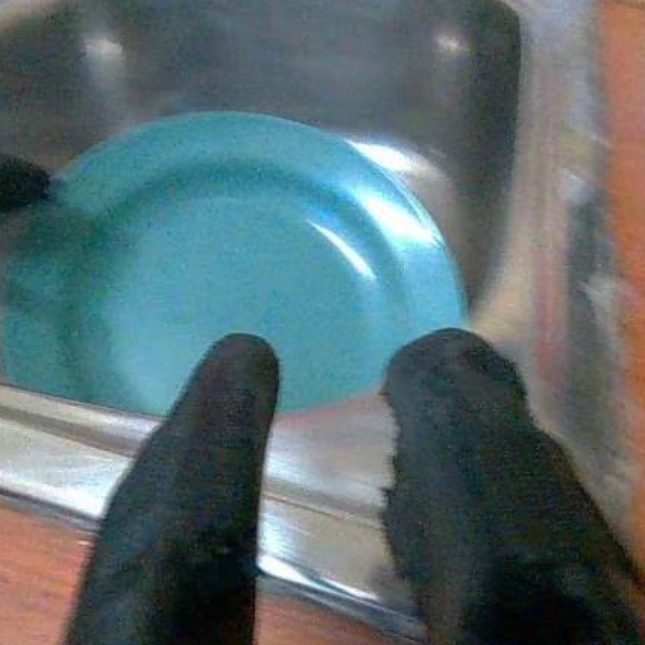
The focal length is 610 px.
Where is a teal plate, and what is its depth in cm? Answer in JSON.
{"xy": [234, 263], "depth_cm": 32.5}
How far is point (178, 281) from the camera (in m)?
0.316
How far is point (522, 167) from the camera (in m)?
0.237
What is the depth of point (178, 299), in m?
0.310
